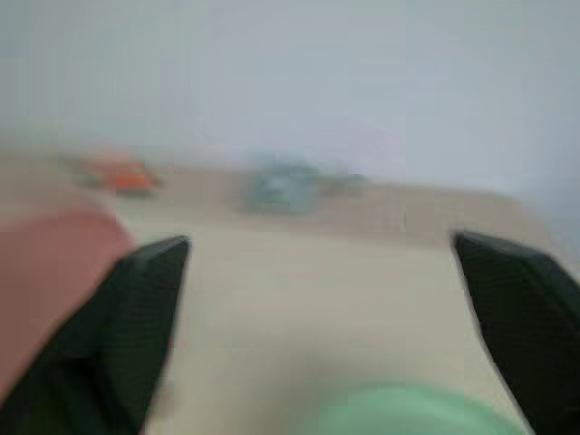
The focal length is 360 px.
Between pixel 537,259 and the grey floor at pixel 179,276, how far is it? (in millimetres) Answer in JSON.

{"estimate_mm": null}

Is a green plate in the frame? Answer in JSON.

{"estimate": true}

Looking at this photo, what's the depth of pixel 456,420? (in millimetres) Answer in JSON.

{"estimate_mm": 249}

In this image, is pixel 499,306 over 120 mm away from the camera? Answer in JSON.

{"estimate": false}

